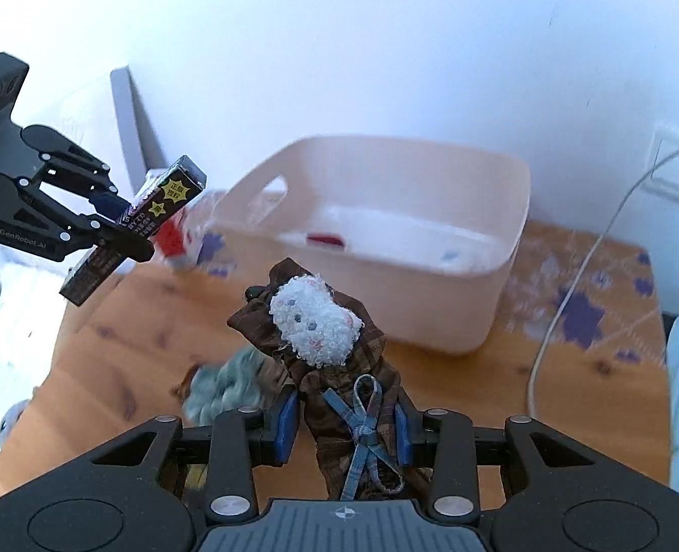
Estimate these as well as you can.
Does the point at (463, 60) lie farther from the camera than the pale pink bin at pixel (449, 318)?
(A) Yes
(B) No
A
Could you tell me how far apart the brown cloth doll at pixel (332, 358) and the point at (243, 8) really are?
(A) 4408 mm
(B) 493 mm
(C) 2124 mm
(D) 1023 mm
B
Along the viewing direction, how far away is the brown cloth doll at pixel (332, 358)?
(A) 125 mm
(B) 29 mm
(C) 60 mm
A
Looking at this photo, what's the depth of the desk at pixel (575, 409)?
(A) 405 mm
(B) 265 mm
B
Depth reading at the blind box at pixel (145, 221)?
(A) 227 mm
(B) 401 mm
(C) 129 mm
A
